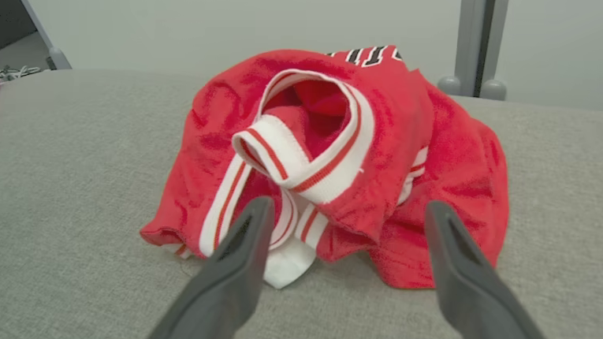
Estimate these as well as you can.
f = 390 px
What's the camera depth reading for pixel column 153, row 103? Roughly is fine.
42 centimeters
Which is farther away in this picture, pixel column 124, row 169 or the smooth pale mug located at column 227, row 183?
No smooth pale mug in this image
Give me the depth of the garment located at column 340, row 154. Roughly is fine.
16 centimeters
